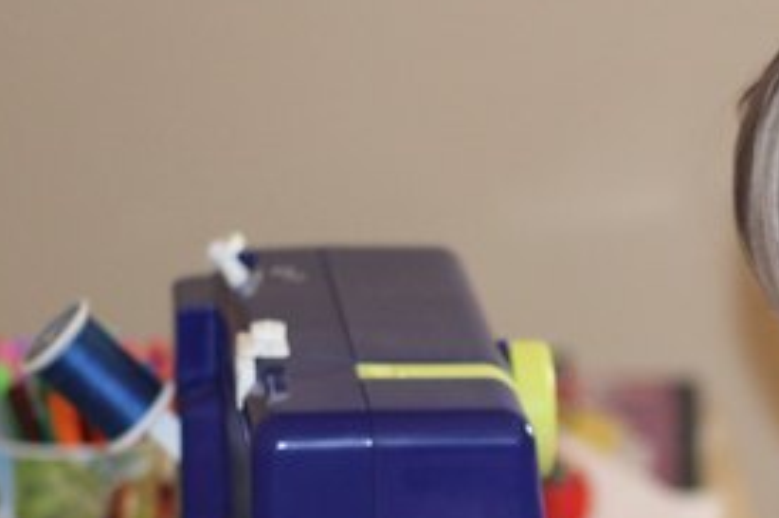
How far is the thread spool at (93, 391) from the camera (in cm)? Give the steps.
Endpoints: (45, 328), (178, 458)
Physical size ≈ 9.5 cm
Apparent size = √((178 - 45)² + (458 - 328)²) = 186 px
Focal length ≈ 2700 px
Distance = focal length × physical size / apparent size = 2700 × 9.5 / 186 = 137.9 cm
